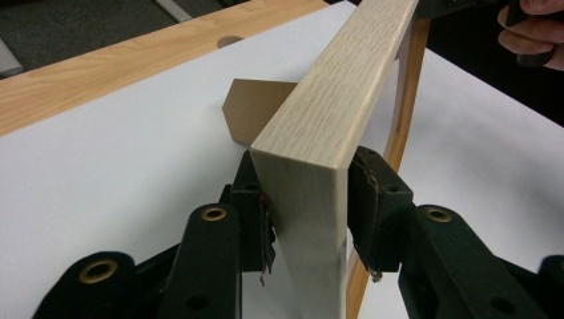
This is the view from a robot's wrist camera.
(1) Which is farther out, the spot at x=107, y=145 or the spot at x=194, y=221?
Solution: The spot at x=107, y=145.
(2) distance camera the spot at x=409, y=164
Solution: About 322 mm.
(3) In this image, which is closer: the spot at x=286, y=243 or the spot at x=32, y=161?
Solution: The spot at x=286, y=243.
